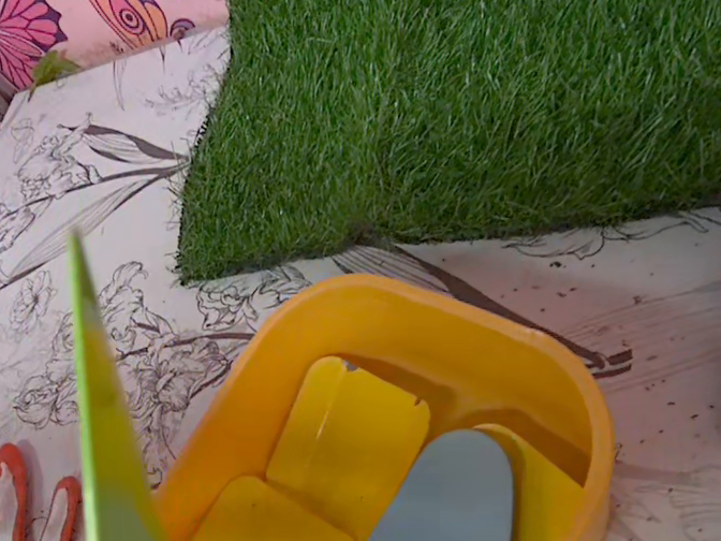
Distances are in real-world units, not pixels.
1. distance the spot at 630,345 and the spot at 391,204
13.2 cm
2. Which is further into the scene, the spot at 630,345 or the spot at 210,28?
I'd go with the spot at 210,28.
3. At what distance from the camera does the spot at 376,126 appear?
Roughly 42.5 cm.
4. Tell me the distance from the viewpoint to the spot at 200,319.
It's roughly 46.3 cm from the lens.
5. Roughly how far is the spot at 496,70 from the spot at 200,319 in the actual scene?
Roughly 21.3 cm in a straight line.
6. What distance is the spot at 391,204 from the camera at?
Its depth is about 40.6 cm.
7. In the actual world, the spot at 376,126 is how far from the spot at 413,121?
That's roughly 2.0 cm.
